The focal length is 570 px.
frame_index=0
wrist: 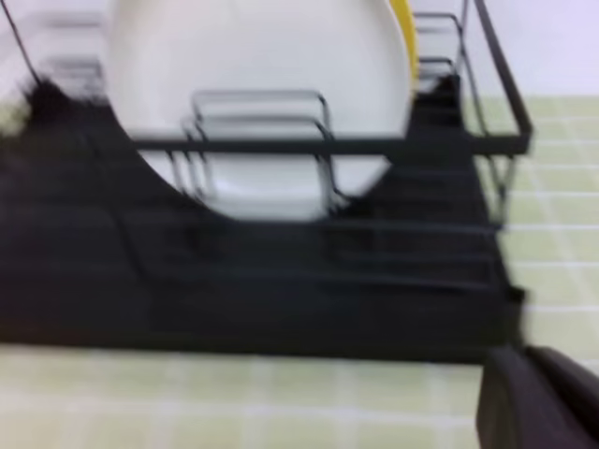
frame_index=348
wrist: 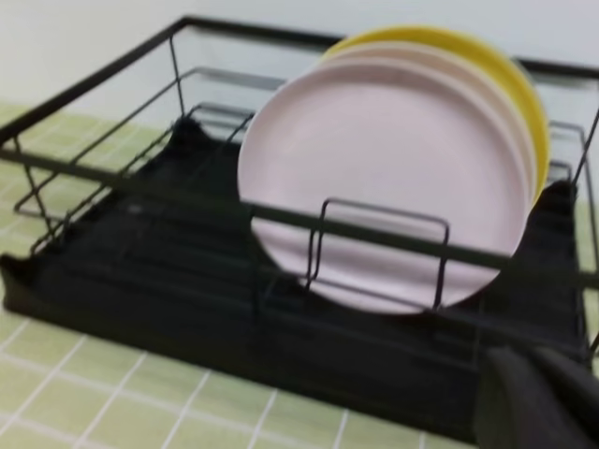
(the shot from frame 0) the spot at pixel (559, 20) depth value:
50 cm
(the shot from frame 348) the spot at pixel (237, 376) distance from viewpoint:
37 cm
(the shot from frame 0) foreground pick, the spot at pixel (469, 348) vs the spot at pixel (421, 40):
the spot at pixel (469, 348)
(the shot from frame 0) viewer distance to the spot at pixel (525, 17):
51 cm
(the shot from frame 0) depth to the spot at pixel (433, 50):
52 cm
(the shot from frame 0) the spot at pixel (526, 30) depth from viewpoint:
51 cm
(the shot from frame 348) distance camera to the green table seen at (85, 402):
35 cm
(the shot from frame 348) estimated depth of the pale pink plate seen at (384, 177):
37 cm
